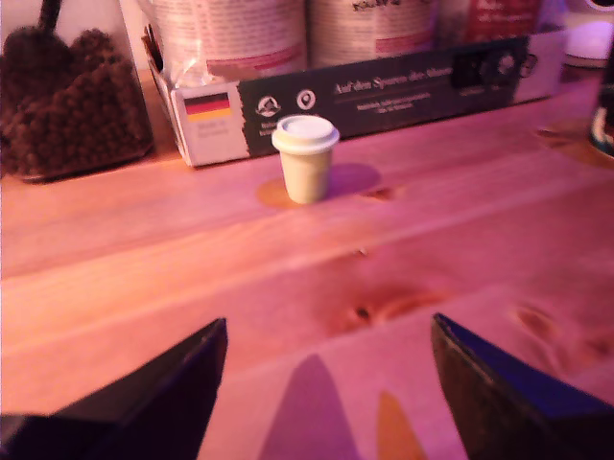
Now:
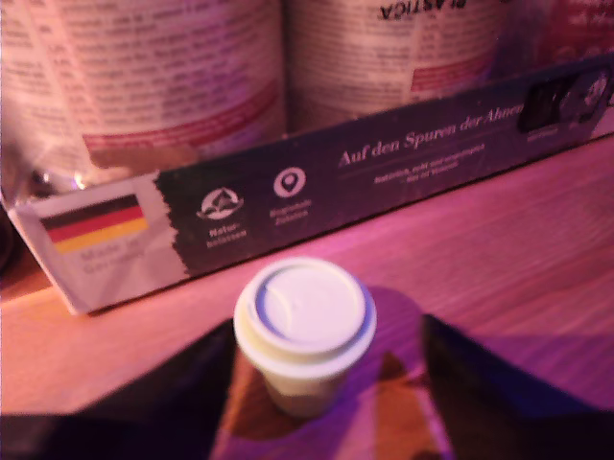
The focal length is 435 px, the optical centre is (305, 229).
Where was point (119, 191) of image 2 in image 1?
[220, 89]
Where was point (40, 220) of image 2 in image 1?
[184, 100]
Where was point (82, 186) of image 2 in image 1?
[204, 83]
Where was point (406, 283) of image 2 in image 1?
[372, 162]
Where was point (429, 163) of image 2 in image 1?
[392, 101]
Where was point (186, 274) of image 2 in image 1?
[247, 152]
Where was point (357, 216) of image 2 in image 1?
[348, 132]
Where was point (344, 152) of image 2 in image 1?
[337, 84]
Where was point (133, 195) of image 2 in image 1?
[226, 93]
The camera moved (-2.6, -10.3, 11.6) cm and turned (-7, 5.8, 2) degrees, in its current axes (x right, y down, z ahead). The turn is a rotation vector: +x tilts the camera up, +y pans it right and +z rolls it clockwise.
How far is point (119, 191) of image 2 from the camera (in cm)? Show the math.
Same point in image 1: (220, 89)
Lens distortion: small
Corrected for the turn = (220, 89) rotated by (7, -5.8, -2) degrees = (161, 27)
Parallax in y = 27 - 191 = -164 px
Pixels from centre = 27 - 229 = -202 px
Depth = (focal length × move down - pixels from centre × move ahead) / parallax = (435 × (-10.3) - (-202) × 11.6) / (-164) = (-4480.5 - (-2343.2)) / (-164) = -2137.3 / (-164) = 13.0 cm
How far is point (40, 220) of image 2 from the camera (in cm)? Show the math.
Same point in image 1: (184, 100)
Lens distortion: small
Corrected for the turn = (184, 100) rotated by (7, -5.8, -2) degrees = (122, 39)
Parallax in y = 39 - 220 = -181 px
Pixels from centre = 39 - 229 = -190 px
Depth = (focal length × move down - pixels from centre × move ahead) / parallax = (435 × (-10.3) - (-190) × 11.6) / (-181) = (-4480.5 - (-2204)) / (-181) = -2276.5 / (-181) = 12.6 cm
